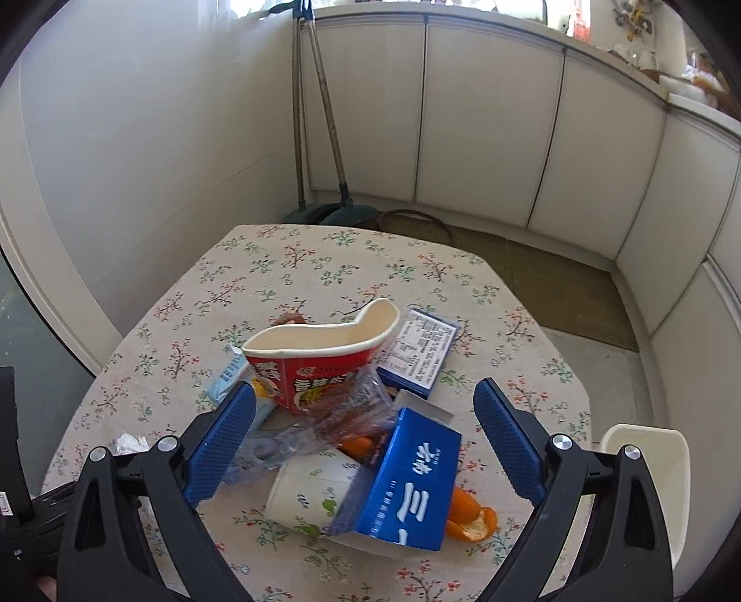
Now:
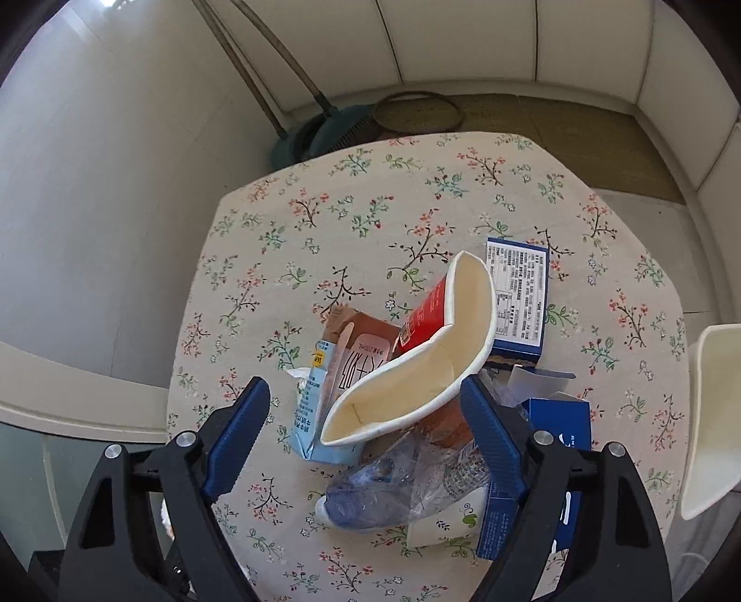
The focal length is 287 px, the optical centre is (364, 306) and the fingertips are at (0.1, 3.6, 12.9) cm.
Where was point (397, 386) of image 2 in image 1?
[303, 337]
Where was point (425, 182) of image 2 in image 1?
[386, 265]
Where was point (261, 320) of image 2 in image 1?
[227, 314]
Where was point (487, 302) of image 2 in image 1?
[386, 324]
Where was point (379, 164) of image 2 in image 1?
[359, 244]
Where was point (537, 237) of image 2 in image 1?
[457, 323]
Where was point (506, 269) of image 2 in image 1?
[419, 330]
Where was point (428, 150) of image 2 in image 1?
[399, 246]
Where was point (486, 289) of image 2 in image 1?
[391, 318]
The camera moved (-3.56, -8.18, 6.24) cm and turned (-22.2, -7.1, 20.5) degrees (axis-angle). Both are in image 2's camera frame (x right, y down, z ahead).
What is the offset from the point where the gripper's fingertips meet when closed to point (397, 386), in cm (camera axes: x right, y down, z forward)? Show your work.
Same point in image 1: (303, 337)
Lens distortion: small
Corrected for the turn = (303, 337) rotated by (22.2, 7.1, -20.5) degrees = (333, 240)
Shift in y = 240 − 386 = -146 px
Pixels from centre = 240 − 306 = -66 px
Depth = (focal length × move down − pixels from centre × move ahead) / shift = (287 × (-8.18) − (-66) × 6.24) / (-146) = (-2347.66 − (-411.84)) / (-146) = -1935.82 / (-146) = 13.3 cm
Right of the camera = (x − centre x) × depth / focal length = (397 − 364) × 13.3 / 287 = 1.5 cm
Down from the camera = (y − centre y) × depth / focal length = (386 − 306) × 13.3 / 287 = 3.7 cm
Offset = (right, down, depth) − fingertips = (1.5, 3.7, 13.3) − (0.1, 3.6, 12.9) = (1.4, 0.1, 0.4) cm
Would closing now pinch that exact spot? yes
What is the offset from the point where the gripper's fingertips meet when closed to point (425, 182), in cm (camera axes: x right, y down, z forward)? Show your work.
Same point in image 1: (386, 265)
Lens distortion: too large to triangulate
Estimated depth ≈ 26.9 cm
Right of the camera ≈ 6.2 cm
Down from the camera ≈ -12.7 cm
Offset = (right, down, depth) − fingertips = (6.2, -12.7, 26.9) − (0.1, 3.6, 12.9) = (6.1, -16.3, 14.0) cm
Would closing now pinch that exact spot? no
